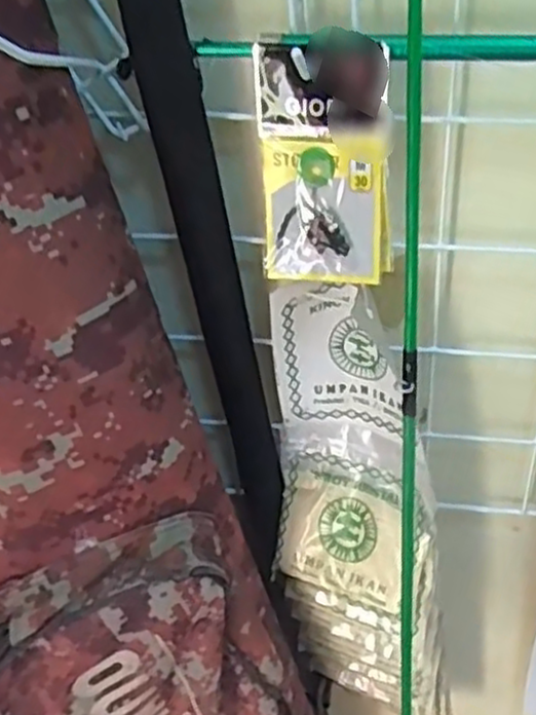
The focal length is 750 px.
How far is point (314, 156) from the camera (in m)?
0.305
